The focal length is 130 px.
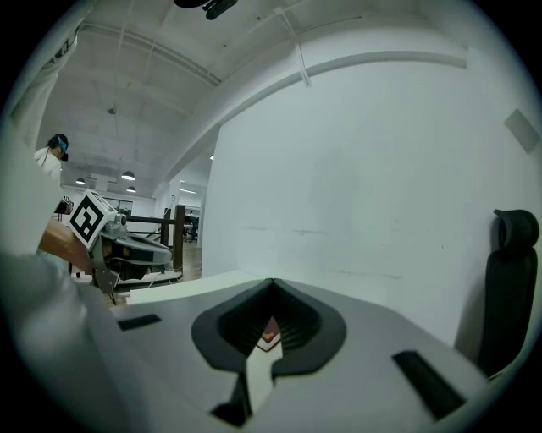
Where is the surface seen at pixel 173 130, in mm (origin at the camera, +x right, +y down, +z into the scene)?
(-3011, -2622, 2810)

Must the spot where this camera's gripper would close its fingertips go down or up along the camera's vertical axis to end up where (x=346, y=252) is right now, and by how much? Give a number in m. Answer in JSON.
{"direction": "down", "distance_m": 0.084}

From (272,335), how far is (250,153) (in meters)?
0.976

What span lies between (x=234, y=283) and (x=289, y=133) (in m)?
0.888

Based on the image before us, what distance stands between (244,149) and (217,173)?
38.1 centimetres

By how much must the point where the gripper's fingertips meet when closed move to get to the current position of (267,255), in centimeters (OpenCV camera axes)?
(-2.7, 15.4, 57.0)

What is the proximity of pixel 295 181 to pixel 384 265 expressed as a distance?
0.533m

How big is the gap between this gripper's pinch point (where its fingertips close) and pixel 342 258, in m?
0.467

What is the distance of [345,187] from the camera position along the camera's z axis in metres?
0.484

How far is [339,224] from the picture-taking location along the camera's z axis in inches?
19.16

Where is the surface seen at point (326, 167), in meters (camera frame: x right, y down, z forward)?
(0.242, -0.232, 0.537)

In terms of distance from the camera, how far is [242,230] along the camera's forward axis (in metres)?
0.811

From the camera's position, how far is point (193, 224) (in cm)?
483.0

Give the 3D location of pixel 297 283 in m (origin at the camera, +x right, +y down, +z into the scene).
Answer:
(0.112, 0.307, 0.550)

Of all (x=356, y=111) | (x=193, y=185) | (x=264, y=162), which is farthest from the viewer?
(x=193, y=185)

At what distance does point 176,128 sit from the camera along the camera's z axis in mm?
2800

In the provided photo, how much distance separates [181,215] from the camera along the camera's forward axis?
1.966m

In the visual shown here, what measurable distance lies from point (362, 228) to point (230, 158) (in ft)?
3.462

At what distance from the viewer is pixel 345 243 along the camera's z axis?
46.2cm

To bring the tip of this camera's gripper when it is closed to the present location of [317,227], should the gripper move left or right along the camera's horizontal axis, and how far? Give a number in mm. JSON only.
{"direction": "right", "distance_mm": 197}

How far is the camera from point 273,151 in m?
0.729

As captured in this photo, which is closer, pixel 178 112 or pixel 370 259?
pixel 370 259

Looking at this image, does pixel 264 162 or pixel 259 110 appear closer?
pixel 264 162

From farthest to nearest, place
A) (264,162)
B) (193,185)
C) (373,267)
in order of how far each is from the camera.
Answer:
(193,185)
(264,162)
(373,267)

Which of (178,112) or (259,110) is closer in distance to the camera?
(259,110)

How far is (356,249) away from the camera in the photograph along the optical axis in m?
0.437

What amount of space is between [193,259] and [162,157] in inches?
142.16
